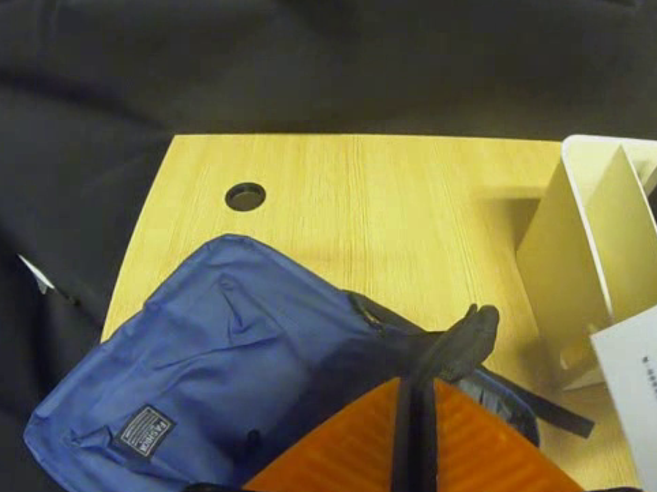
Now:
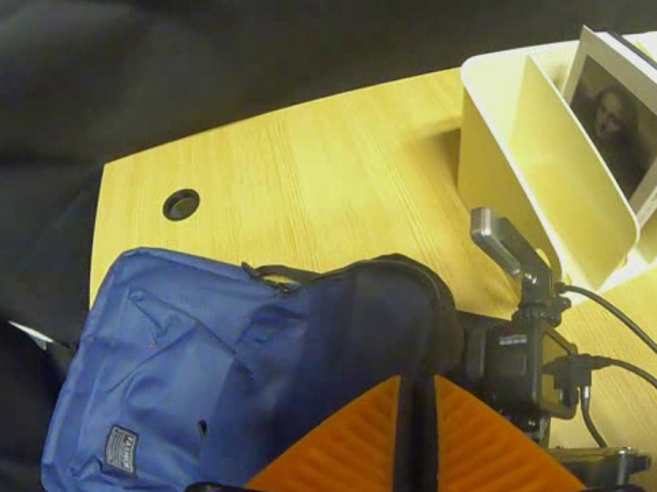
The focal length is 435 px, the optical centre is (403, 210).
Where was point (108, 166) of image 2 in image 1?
[179, 138]
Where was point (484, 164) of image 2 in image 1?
[558, 236]
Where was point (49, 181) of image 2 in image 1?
[116, 133]
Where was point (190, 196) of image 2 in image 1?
[255, 191]
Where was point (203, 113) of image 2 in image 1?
[292, 117]
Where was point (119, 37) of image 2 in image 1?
[244, 19]
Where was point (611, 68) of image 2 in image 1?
out of view
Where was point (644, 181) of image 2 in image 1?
out of view
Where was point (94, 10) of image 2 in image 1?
out of view
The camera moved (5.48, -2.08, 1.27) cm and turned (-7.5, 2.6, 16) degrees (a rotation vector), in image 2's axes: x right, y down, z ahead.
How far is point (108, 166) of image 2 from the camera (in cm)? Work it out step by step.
Same point in image 1: (179, 138)
Lens distortion: too large to triangulate
Estimated depth ≈ 61.7 cm
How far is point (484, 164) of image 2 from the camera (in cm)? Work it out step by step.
Same point in image 1: (558, 236)
Lens distortion: too large to triangulate
Estimated depth ≈ 44.8 cm
